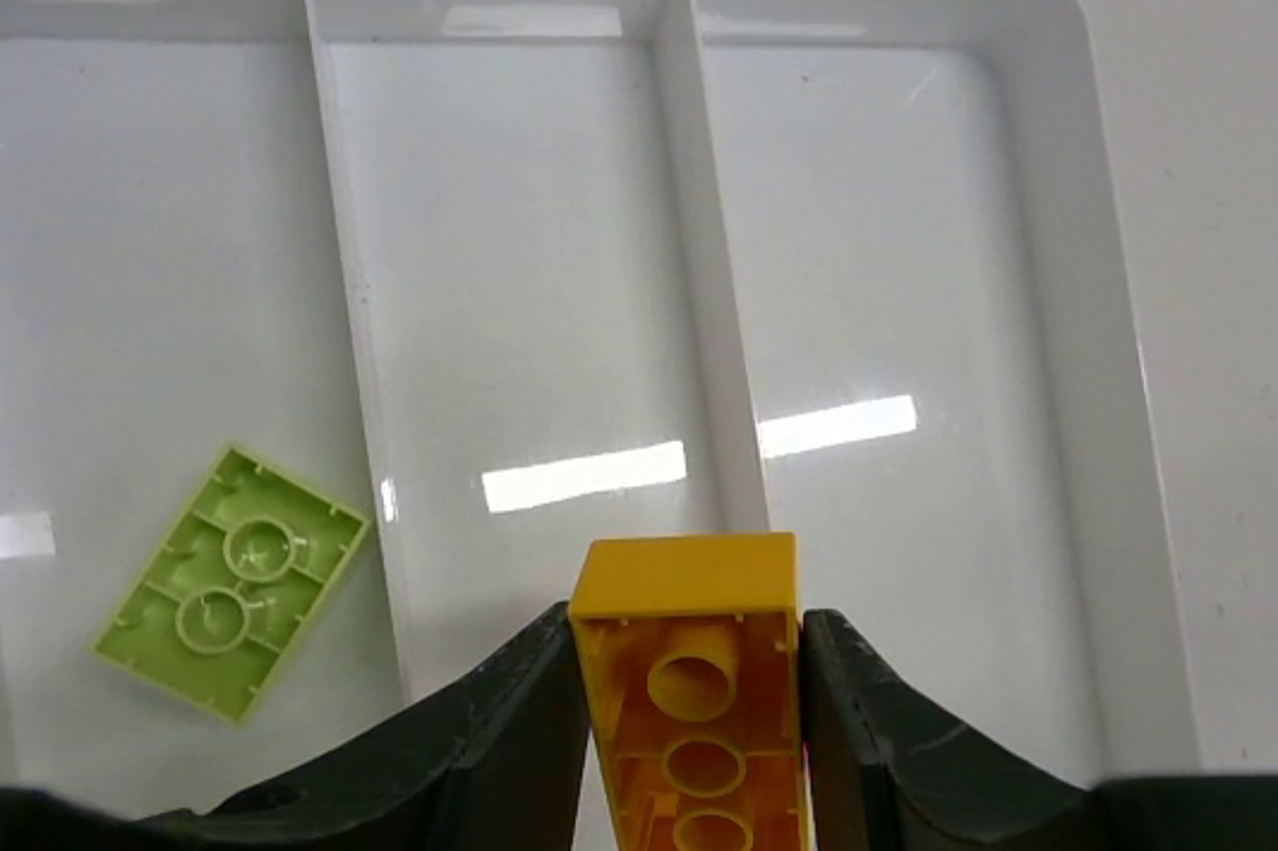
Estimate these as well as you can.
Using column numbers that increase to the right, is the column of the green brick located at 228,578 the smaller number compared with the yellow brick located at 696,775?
Yes
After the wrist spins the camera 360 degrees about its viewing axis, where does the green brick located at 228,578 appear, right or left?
Left
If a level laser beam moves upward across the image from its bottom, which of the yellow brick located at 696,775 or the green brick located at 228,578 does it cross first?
The yellow brick
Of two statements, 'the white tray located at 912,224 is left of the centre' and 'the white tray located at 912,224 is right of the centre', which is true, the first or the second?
The second
